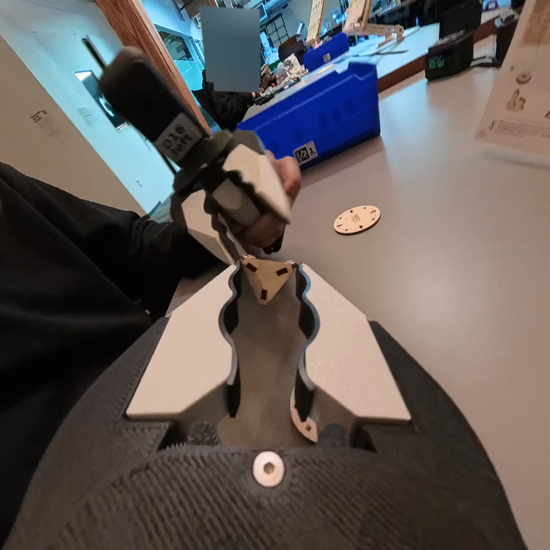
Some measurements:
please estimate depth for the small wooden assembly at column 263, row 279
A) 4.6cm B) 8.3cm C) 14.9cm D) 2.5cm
C)
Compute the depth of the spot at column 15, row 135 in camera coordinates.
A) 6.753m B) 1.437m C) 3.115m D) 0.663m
C)
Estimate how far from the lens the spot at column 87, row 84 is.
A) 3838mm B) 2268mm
A)
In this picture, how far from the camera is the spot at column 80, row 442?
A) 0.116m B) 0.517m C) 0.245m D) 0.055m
D)
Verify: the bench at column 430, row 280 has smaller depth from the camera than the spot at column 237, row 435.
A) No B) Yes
A)
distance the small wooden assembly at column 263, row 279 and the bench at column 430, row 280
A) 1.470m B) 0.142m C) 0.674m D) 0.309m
B)
